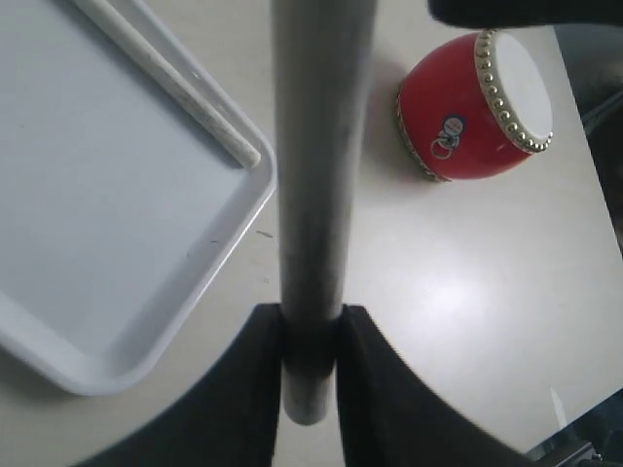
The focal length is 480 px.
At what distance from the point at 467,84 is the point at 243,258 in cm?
23.9

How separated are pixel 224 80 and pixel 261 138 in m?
0.050

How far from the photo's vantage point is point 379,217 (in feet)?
1.355

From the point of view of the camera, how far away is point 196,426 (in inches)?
2.63

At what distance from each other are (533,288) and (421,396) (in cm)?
55.0

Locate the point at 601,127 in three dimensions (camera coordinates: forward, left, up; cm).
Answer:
(105.0, -63.1, 18.2)

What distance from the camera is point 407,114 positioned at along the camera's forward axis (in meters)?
0.447

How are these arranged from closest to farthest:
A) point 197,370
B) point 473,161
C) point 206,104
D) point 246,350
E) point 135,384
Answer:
point 246,350 → point 135,384 → point 197,370 → point 206,104 → point 473,161

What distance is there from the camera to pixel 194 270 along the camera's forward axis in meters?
0.281

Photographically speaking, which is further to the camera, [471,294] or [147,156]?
[471,294]

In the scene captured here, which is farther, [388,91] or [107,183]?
[388,91]

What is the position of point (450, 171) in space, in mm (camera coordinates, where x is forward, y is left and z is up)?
(437, -128, 36)

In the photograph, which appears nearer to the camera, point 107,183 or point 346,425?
point 346,425

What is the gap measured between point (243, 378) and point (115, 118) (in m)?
0.235

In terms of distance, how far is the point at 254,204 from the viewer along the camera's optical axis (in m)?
0.314

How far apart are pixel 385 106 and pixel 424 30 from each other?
0.510 ft

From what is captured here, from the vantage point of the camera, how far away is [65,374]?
222 millimetres

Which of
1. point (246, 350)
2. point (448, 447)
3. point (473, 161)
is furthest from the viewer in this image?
point (473, 161)

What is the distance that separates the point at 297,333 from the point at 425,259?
0.355 meters

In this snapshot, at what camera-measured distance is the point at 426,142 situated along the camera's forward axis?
0.432 metres

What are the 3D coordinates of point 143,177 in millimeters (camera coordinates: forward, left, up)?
(278, 96, 20)

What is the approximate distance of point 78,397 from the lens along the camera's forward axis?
0.747 feet

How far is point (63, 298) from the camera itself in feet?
0.766
